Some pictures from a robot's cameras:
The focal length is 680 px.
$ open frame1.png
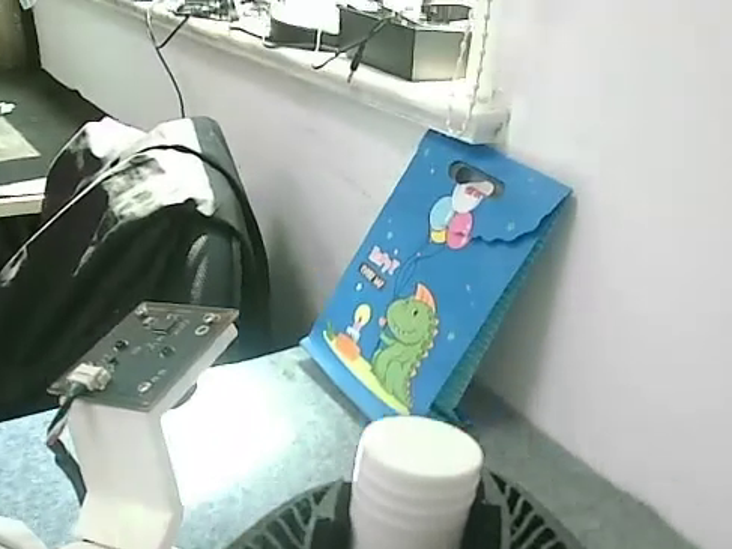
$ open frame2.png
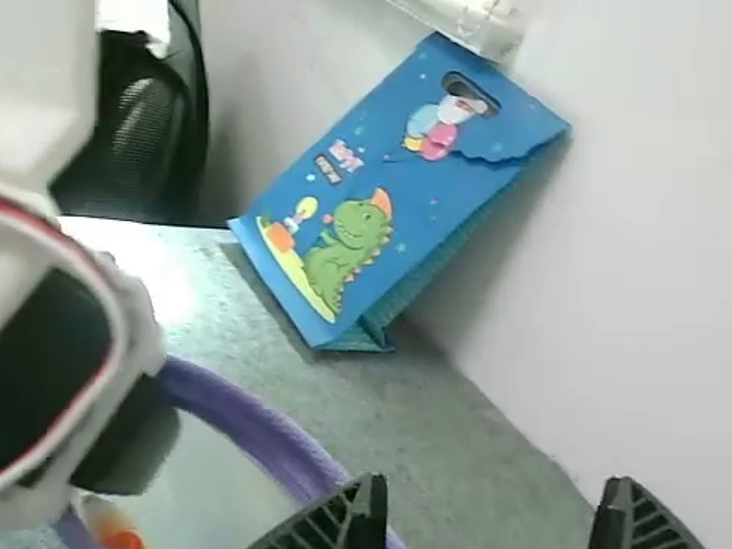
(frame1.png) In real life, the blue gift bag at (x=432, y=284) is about 26.4 centimeters long.
